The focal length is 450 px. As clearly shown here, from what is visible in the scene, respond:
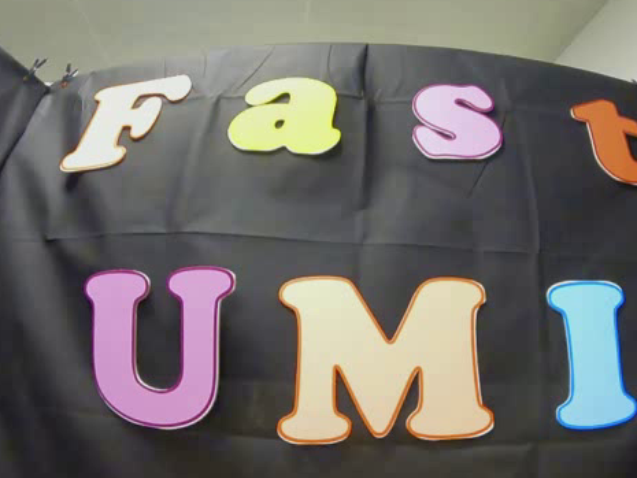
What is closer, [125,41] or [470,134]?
[470,134]

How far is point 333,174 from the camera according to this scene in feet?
2.907

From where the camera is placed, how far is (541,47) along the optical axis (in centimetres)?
229.2

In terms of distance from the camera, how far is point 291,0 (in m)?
2.153

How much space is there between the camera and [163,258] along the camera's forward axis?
0.803 m

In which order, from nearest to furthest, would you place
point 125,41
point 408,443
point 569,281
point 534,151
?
point 408,443 < point 569,281 < point 534,151 < point 125,41

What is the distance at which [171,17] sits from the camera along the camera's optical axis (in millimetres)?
2214

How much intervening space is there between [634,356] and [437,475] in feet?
1.607

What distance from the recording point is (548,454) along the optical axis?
0.626 m

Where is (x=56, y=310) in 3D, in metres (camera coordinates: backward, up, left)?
(-0.769, -0.134, 0.534)

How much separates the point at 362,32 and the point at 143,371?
2.455 metres

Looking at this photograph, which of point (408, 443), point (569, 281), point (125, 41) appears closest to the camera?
point (408, 443)

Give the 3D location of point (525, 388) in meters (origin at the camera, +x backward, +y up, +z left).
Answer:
(-0.688, -0.293, -0.379)

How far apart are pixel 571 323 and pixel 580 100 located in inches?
27.72

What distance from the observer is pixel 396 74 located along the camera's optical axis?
1.032 metres

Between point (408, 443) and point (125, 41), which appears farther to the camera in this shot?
point (125, 41)

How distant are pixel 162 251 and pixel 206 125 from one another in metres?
0.362

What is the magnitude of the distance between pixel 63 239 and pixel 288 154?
0.521m

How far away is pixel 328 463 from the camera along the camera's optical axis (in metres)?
0.640

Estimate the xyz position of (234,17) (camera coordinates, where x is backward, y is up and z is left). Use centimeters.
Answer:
(-227.0, 152.7, 49.6)

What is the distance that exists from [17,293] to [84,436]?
379mm

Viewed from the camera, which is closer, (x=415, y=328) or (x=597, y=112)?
(x=415, y=328)

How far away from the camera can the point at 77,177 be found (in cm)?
91.3
